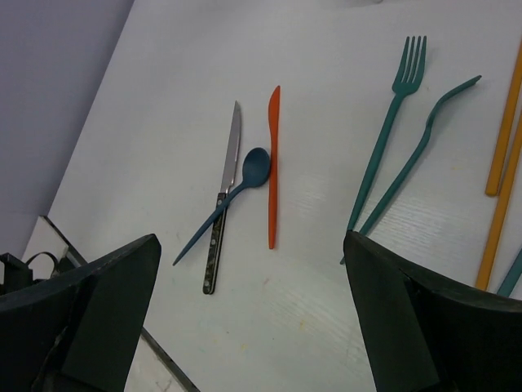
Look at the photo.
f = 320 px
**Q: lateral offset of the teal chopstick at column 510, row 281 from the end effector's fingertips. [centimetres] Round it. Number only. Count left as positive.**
-16

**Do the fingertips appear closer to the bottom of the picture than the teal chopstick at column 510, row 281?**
No

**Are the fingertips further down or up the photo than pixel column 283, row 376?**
Up

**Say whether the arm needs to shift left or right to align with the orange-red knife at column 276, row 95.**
right

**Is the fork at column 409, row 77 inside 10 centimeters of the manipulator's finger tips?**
No

